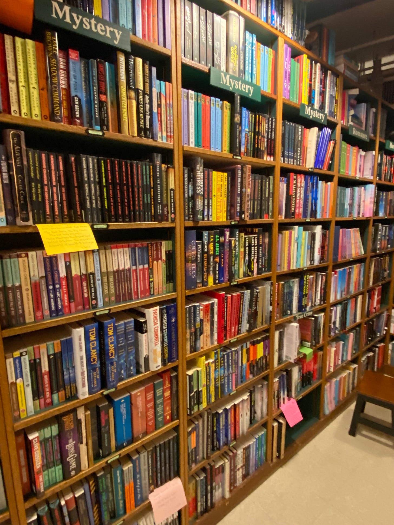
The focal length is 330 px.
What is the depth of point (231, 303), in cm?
139.1
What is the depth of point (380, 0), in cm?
164.5
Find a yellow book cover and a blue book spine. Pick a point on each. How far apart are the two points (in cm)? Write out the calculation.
Yellow book cover: at (122, 93), depth ≈ 99.3 cm
Blue book spine: at (108, 352), depth ≈ 105.3 cm
Gap across the image ≈ 79.7 cm
Depth gap = 105.3 − 99.3 = 6.0 cm
Distance = √(gap across the image² + depth gap²) = √(79.7² + 6.0²) = 79.9 cm
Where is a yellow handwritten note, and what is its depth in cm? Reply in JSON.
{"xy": [66, 238], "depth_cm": 91.0}
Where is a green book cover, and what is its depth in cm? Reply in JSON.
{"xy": [199, 121], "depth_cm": 118.6}
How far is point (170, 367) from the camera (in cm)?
124.2
